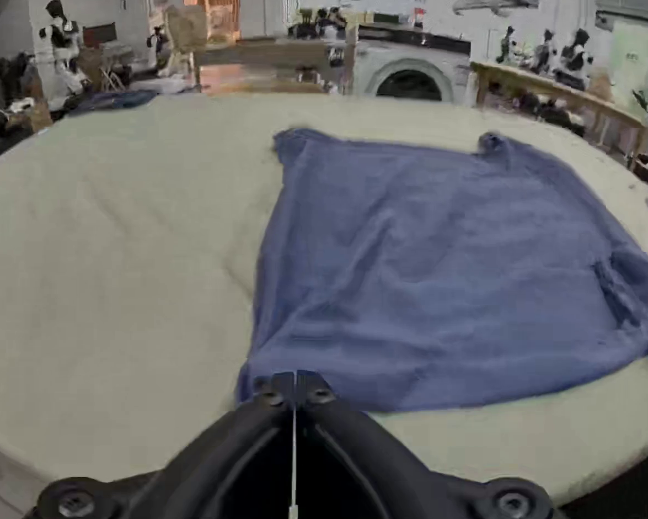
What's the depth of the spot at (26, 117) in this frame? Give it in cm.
~167.3 cm.
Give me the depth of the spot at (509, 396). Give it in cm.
~20.0 cm.
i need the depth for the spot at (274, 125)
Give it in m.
~0.624 m.
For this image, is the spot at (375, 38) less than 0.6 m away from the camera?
No.
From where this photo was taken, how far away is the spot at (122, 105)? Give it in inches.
~29.6 in.
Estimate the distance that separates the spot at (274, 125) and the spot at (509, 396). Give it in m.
~0.625 m.
